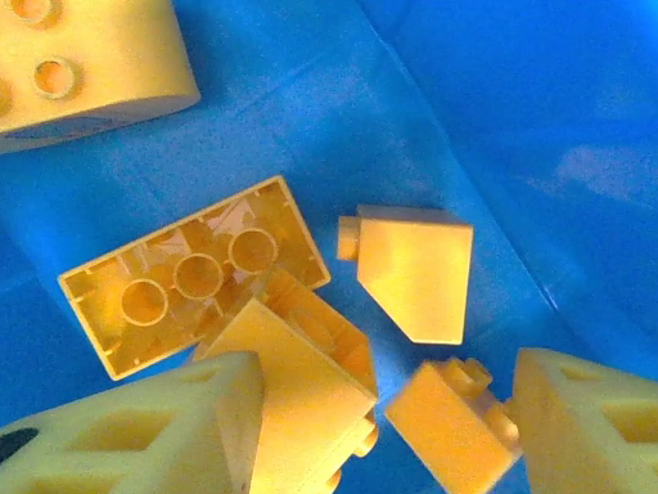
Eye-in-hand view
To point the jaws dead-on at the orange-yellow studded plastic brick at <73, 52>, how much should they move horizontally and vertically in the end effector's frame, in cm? Left: 6.9cm and up: 5.1cm.
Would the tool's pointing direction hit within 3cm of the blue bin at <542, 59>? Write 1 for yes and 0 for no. 0
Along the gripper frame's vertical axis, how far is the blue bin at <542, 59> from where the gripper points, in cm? Up: 5.7cm.
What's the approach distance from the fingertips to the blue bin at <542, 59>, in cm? About 0.6cm.
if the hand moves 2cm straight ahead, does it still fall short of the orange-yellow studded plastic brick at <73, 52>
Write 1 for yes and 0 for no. 1
